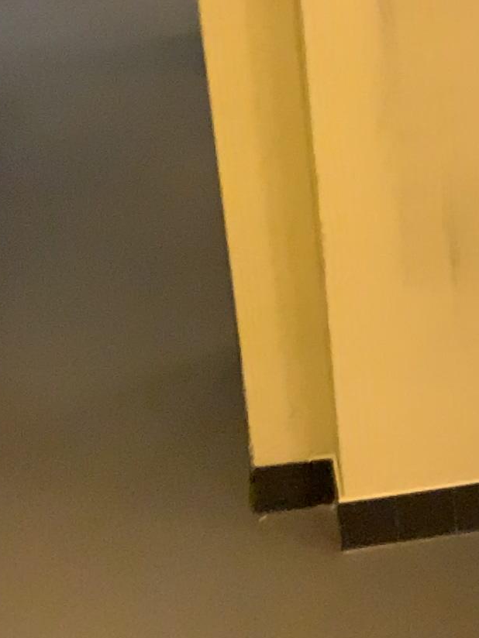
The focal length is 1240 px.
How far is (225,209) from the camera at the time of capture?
6.61 ft

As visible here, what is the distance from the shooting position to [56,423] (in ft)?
8.55

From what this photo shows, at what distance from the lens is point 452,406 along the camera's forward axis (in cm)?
203

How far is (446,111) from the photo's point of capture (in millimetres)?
1785

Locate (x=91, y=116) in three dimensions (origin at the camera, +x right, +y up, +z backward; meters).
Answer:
(-0.51, 0.69, -4.23)

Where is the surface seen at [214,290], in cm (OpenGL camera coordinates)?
(-6, 7, -305)

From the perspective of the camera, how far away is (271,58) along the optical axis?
1.84 m

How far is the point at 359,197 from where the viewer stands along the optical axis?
72.7 inches

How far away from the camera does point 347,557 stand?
213 cm

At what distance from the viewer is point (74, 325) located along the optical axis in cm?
297

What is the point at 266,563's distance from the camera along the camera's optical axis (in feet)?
7.04
